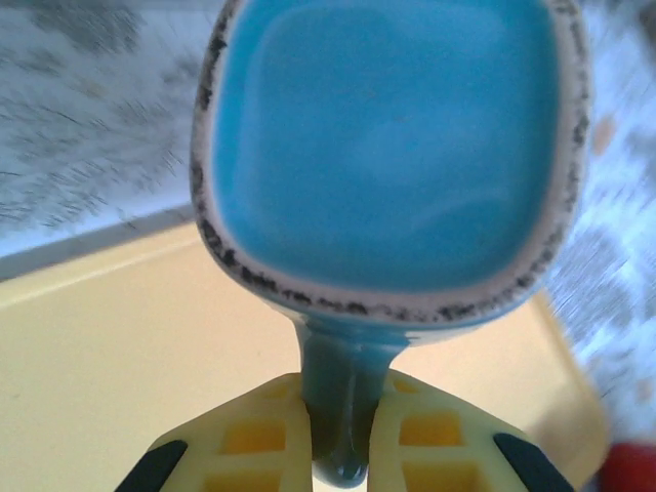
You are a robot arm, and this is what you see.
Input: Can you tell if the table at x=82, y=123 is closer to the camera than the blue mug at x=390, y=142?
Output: No
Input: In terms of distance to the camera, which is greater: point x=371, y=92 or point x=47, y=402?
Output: Point x=47, y=402
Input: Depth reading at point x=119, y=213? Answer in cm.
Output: 22.0 centimeters
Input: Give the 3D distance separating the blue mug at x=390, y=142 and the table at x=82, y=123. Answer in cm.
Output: 22.9 centimeters
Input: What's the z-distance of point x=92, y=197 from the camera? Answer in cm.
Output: 21.7 centimeters
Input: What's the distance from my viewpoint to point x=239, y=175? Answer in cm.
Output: 6.2 centimeters
